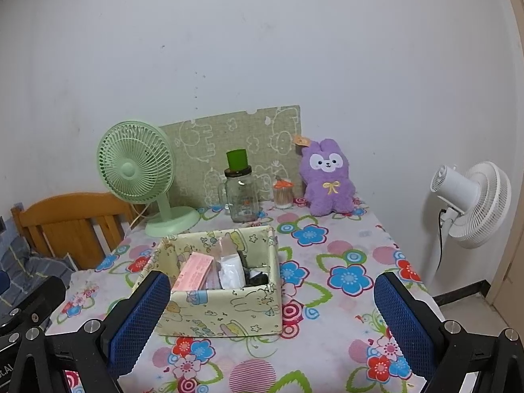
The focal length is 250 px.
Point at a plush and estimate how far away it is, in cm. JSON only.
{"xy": [330, 191], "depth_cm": 61.2}
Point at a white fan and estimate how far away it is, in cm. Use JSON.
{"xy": [476, 197], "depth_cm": 54.9}
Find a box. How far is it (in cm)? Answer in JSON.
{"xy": [247, 311], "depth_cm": 28.4}
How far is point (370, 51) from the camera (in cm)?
59.5
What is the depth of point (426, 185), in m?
0.752
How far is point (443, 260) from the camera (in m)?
0.903
